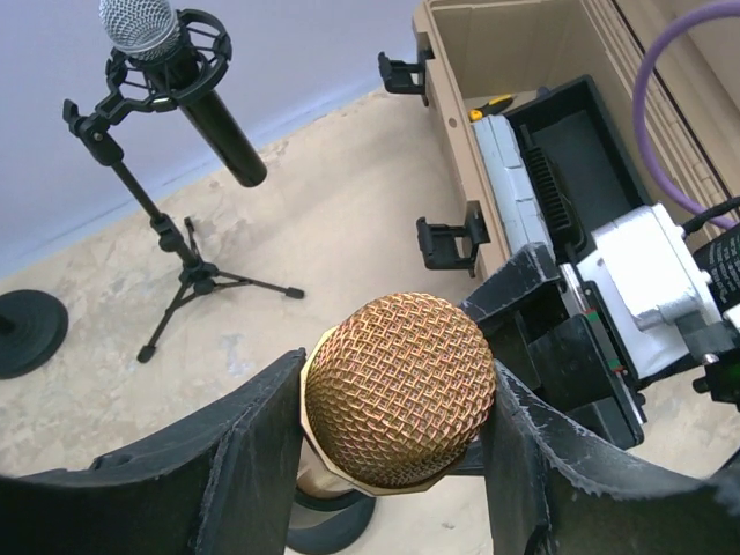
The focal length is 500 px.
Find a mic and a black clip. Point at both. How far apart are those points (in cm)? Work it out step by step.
Mic: at (147, 34), depth ≈ 35.3 cm
Black clip: at (437, 234), depth ≈ 50.9 cm
Offset across the image ≈ 25.0 cm
Depth offset = 50.9 - 35.3 = 15.6 cm
Straight-line distance = √(offset across the image² + depth offset²) = √(25.0² + 15.6²) = 29.5 cm
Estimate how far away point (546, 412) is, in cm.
10.1
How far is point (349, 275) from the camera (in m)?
0.64
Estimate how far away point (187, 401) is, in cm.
55.7
